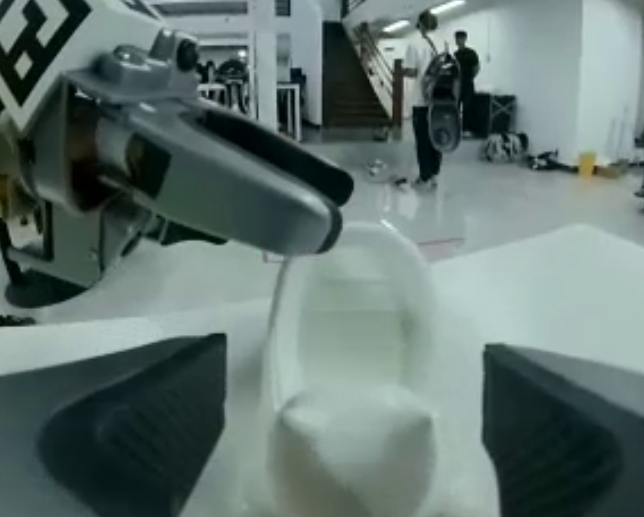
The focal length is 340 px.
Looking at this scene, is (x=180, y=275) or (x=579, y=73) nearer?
(x=180, y=275)

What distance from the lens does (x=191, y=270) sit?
1.894 m

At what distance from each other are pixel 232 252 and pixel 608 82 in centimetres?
499.1

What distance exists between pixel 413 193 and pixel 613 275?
2.936 metres

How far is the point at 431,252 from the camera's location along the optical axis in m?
2.044

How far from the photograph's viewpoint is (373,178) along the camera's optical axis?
361.5cm

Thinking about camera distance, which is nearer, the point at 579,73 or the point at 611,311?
the point at 611,311

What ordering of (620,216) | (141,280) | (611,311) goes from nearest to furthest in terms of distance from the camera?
(611,311) → (141,280) → (620,216)

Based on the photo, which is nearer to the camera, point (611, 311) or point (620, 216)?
point (611, 311)

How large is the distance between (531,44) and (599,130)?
1.552 meters

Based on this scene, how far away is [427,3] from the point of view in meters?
4.266

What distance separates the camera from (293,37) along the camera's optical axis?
14.389 feet

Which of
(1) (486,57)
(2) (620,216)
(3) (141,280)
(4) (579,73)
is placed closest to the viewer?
(3) (141,280)

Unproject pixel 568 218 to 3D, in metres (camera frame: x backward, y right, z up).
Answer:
(-2.391, 1.990, 0.235)

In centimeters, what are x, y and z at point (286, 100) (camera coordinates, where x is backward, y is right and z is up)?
(-418.9, -49.6, 205.8)

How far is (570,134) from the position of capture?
3.631 m

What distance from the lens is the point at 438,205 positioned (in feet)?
9.207

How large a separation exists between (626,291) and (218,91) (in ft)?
11.234

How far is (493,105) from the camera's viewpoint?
14.209ft

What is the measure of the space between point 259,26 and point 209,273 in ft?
8.621

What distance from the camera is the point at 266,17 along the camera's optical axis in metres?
2.919

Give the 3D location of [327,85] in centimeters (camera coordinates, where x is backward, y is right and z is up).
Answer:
(-464.0, 5.7, 256.0)

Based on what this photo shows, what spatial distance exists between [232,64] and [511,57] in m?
4.061
